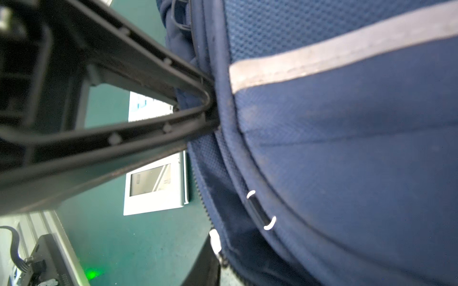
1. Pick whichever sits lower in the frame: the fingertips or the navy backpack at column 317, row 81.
the fingertips
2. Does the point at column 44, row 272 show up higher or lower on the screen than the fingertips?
lower
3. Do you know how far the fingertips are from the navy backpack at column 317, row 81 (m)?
0.086
